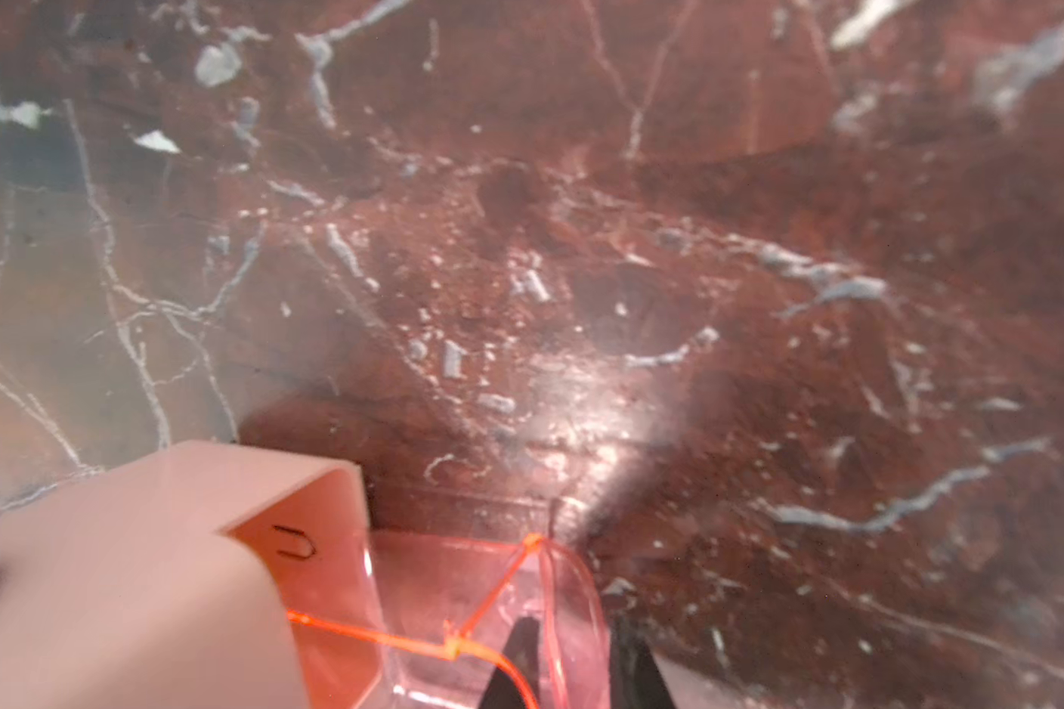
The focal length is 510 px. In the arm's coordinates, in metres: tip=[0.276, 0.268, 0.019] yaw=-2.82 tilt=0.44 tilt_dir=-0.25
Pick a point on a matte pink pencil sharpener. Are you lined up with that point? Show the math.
Matte pink pencil sharpener: pixel (92, 615)
Spot straight below the gripper: (589, 613)
Error right in the image: about -0.056 m
Error up in the image: about 0.021 m
Image right, in the arm's axes = (cos(yaw), sin(yaw)) = (cos(-2.82), sin(-2.82)) = (-0.949, -0.316)
Image up, in the arm's axes = (-sin(yaw), cos(yaw)) = (0.316, -0.949)
Move = error right * image right + error up * image up = -0.056 * (-0.949, -0.316) + 0.021 * (0.316, -0.949) = (0.060, -0.002) m
Target = tip + move = (0.276, 0.268) + (0.060, -0.002) = (0.336, 0.266) m
Length of the move = sqrt(0.060^2 + (-0.002)^2) = 0.060 m
Lined up (within 0.02 m)? 0.060 >= 0.02, so no
